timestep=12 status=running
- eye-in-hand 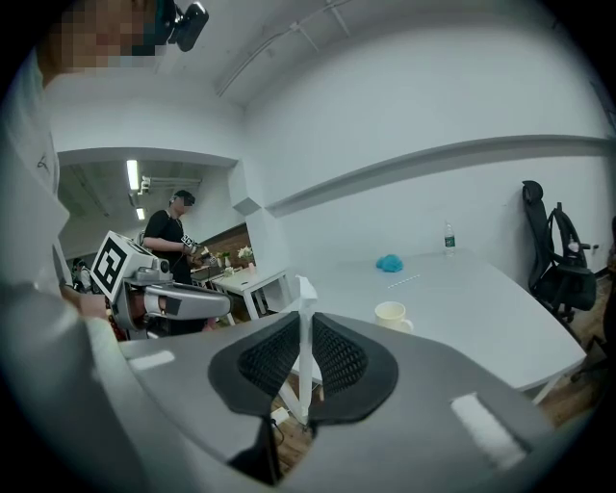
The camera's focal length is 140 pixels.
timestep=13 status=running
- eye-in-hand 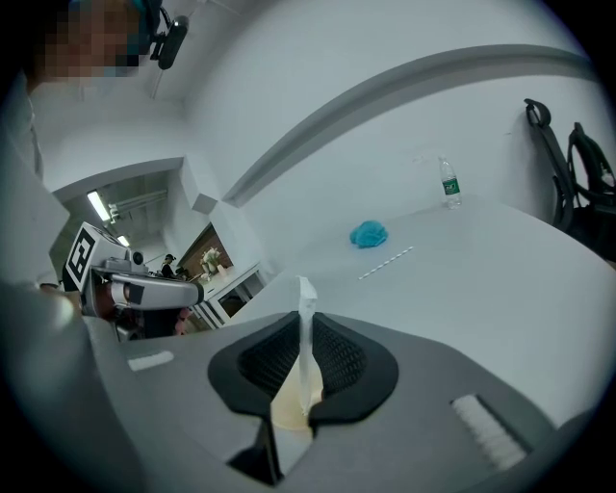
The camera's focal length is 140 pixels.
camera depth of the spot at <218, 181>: 4 feet
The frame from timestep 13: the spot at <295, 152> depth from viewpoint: 3 feet
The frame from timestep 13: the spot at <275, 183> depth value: 4 feet
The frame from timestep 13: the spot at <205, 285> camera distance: 4 feet
